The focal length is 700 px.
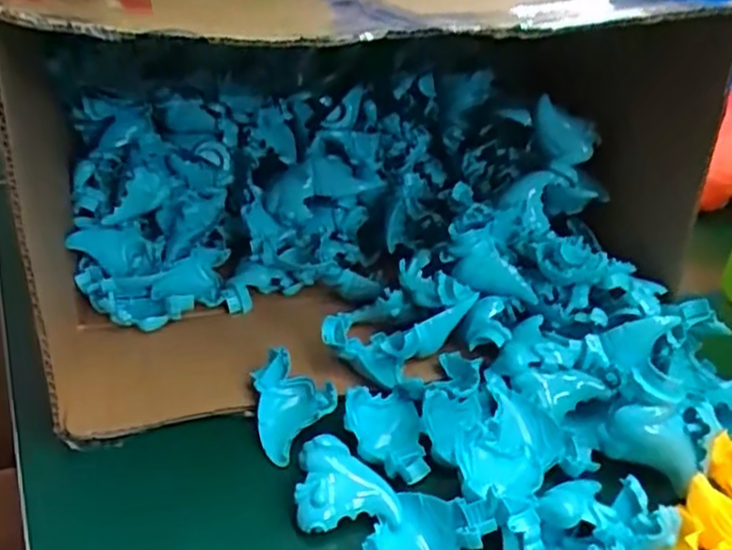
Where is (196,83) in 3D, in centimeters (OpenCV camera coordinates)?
(-15.0, -17.0, 61.6)

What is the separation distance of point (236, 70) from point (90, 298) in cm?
23.6

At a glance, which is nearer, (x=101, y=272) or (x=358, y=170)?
(x=101, y=272)

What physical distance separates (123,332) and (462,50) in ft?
1.248

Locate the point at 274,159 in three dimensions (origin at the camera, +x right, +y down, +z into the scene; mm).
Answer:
(-80, -101, 610)

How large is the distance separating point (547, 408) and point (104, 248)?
35.8 centimetres

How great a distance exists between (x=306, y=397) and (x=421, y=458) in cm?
8.9

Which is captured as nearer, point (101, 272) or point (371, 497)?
point (371, 497)

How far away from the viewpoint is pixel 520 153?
1.991ft

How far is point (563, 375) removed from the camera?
1.521 feet

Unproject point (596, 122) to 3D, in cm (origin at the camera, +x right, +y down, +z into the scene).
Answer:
(18.9, -12.5, 57.5)

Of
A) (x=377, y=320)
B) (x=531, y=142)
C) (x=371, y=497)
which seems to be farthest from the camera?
(x=531, y=142)

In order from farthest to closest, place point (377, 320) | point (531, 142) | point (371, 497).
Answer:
1. point (531, 142)
2. point (377, 320)
3. point (371, 497)

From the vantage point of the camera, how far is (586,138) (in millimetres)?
566

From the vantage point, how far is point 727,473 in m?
0.403

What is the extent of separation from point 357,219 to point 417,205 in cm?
5.5

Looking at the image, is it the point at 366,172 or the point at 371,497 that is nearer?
the point at 371,497

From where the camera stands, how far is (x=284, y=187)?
0.592m

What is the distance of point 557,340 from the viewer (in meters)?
0.482

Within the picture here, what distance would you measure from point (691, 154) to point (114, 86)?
1.479 ft

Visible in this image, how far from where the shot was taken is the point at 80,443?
1.409 feet

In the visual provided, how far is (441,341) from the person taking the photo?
50.0 cm

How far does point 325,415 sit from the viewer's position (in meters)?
0.433
